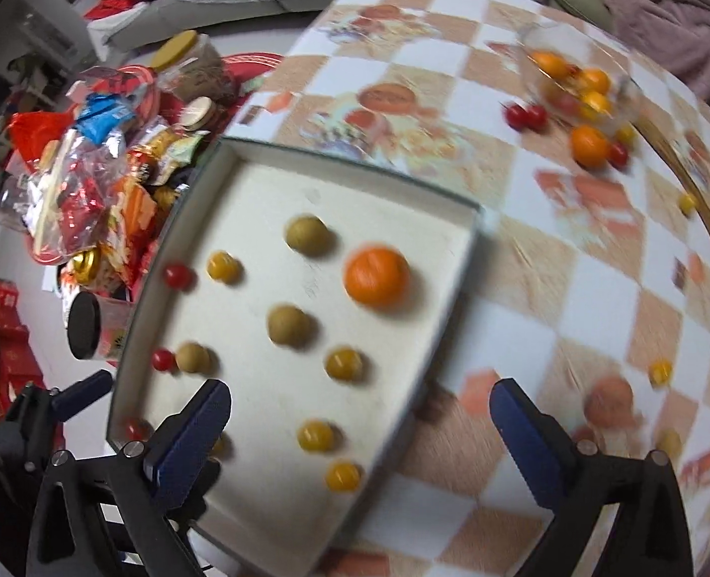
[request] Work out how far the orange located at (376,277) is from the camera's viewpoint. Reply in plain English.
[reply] The photo places the orange located at (376,277) at a depth of 6.6 inches.
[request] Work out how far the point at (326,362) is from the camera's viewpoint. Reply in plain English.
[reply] The photo places the point at (326,362) at a depth of 7.1 inches.
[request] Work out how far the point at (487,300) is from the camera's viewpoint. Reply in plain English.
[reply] The photo places the point at (487,300) at a depth of 7.4 inches.
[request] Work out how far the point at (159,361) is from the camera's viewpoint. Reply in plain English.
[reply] The photo places the point at (159,361) at a depth of 8.0 inches.
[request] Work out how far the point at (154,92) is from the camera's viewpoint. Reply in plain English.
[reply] The photo places the point at (154,92) at a depth of 20.4 inches.
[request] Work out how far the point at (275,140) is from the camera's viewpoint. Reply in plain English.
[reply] The photo places the point at (275,140) at a depth of 9.6 inches.
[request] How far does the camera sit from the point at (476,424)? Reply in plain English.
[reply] Along the camera's viewing axis, the point at (476,424) is 6.8 inches out.
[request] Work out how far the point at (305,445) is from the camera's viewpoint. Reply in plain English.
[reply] The camera is separated from the point at (305,445) by 6.8 inches.
